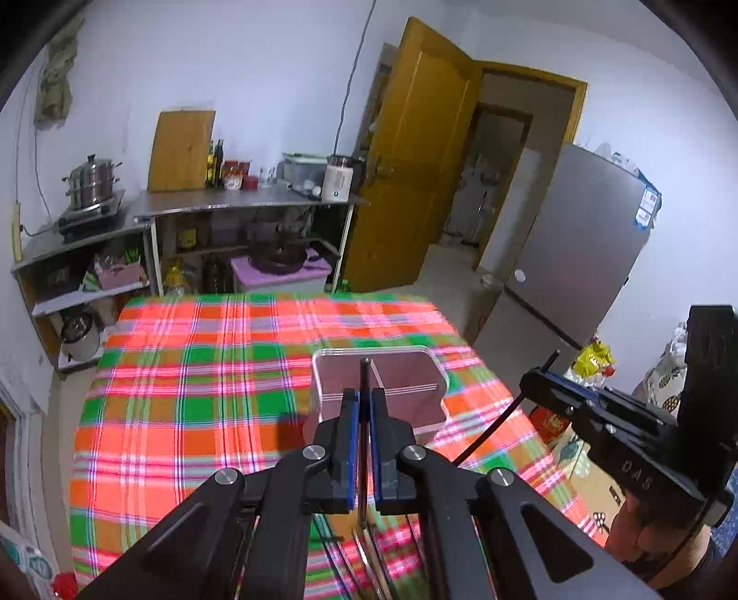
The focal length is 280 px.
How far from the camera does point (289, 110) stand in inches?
49.47

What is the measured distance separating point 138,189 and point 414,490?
1.690 metres

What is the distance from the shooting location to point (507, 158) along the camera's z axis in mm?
2738

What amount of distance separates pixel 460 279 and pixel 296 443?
2780mm

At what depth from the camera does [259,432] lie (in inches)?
13.44

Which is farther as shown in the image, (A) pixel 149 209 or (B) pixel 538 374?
(A) pixel 149 209

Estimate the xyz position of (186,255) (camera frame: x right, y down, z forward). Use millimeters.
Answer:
(-980, -368, 1294)

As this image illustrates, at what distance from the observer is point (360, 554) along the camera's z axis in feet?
0.807

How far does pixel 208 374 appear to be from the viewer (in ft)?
1.260

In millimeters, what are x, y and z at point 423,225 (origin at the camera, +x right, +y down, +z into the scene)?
(441, -743, 2057)

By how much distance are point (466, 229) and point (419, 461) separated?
13.893 ft

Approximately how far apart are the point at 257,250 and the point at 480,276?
2.374m

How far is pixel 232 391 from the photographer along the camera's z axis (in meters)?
0.376

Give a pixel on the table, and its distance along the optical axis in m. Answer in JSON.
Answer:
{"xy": [194, 416], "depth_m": 0.326}

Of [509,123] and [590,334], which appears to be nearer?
[590,334]

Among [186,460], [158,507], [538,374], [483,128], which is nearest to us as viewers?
[538,374]

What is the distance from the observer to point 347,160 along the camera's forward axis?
126.2cm

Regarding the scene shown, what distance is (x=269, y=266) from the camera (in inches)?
55.42
